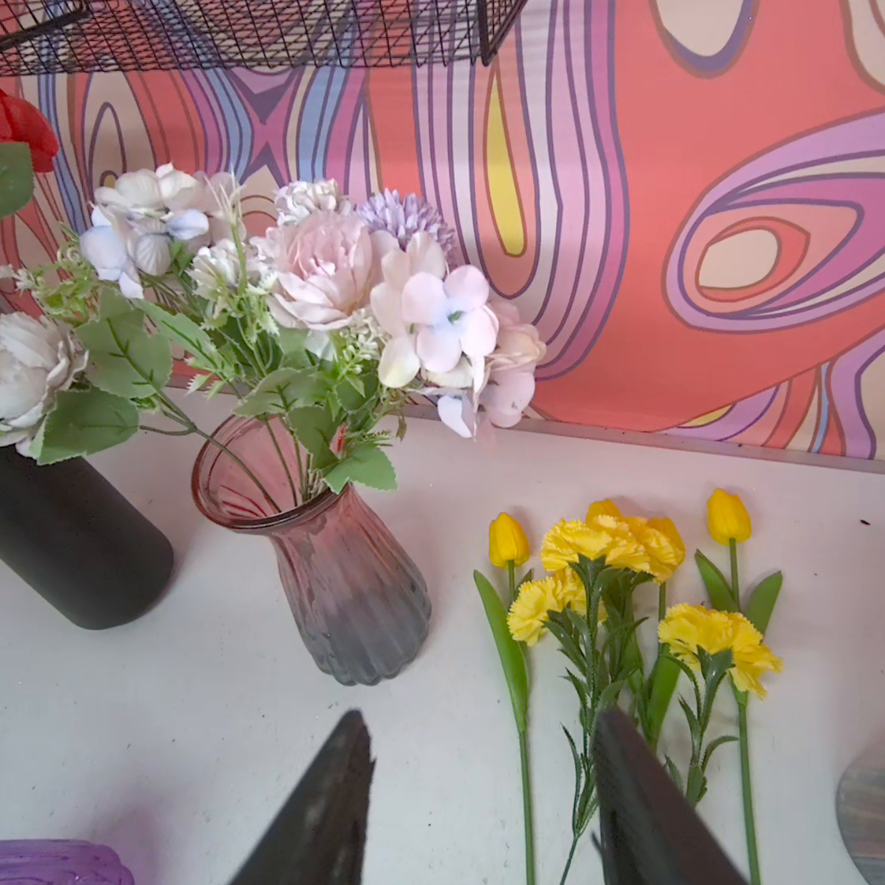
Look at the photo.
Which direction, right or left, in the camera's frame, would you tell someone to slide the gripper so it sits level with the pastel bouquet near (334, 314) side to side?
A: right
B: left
B
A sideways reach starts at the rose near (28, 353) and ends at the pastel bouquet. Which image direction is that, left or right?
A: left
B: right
B
